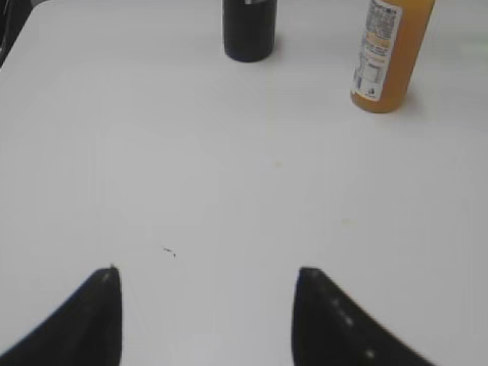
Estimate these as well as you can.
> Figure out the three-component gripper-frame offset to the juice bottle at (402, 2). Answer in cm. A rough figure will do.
Reaching the juice bottle at (402, 2) means the fingers travel 16cm right, 6cm up and 34cm forward.
